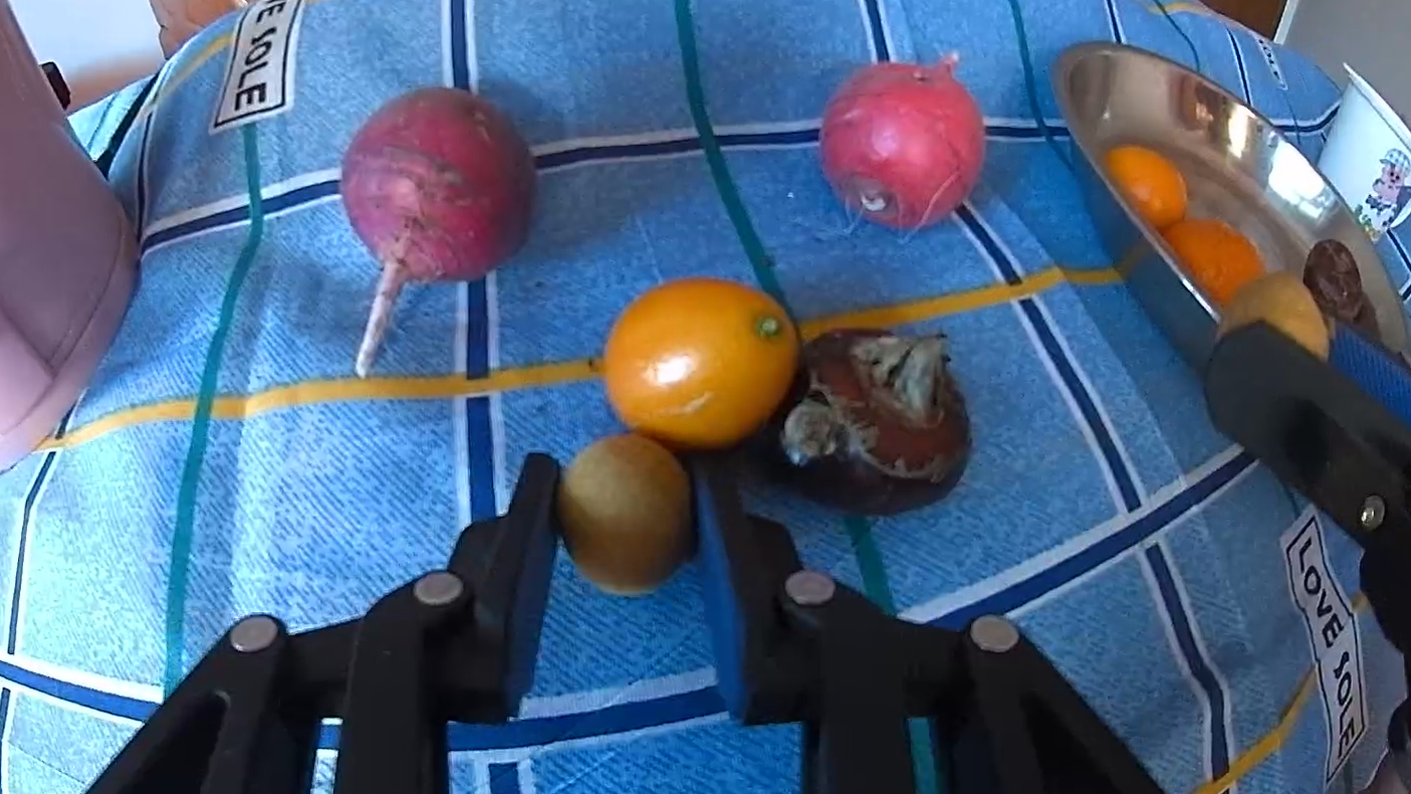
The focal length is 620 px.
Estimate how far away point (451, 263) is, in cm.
14.7
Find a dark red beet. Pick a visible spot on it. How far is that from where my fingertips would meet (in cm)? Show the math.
Where the fingertips would meet: pixel (620, 478), depth ≈ 13.1 cm
Dark red beet: pixel (436, 182), depth ≈ 13.6 cm
Ahead = object depth − fingertip depth = 13.6 − 13.1 = 0.5 cm
Right of the fingertips ≈ -4.3 cm
Down from the fingertips ≈ -6.6 cm
Distance = √(ahead² + right² + down²) = √(0.5² + (-4.3)² + (-6.6)²) = 7.9 cm
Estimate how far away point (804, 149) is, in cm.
19.9
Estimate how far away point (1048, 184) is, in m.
0.191
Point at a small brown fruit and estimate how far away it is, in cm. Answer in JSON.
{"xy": [626, 490], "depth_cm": 10.4}
